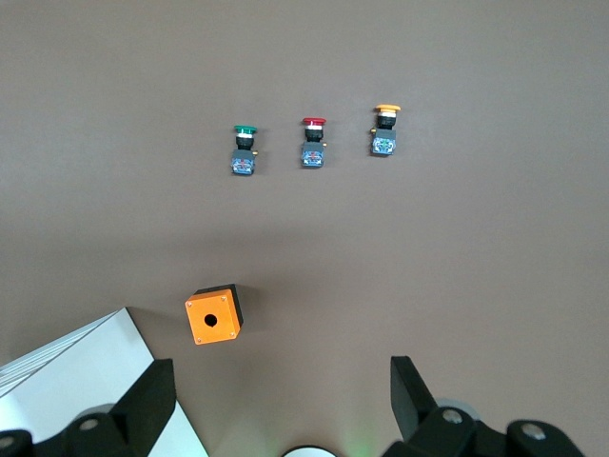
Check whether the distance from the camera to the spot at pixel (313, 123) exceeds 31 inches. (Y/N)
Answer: N.
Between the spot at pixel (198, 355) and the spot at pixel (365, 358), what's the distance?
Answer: The straight-line distance between the spot at pixel (198, 355) and the spot at pixel (365, 358) is 12.4 inches.
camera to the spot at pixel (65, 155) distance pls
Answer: The camera sees the spot at pixel (65, 155) at a depth of 25.0 inches.
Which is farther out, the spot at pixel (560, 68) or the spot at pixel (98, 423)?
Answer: Looking at the spot at pixel (560, 68) and the spot at pixel (98, 423), the one further back is the spot at pixel (560, 68).
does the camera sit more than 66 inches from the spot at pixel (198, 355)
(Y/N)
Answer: N.
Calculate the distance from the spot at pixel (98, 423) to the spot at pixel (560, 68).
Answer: The direct distance between the spot at pixel (98, 423) and the spot at pixel (560, 68) works out to 29.3 inches.
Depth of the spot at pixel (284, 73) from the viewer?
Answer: The spot at pixel (284, 73) lies at roughly 23.7 inches from the camera.
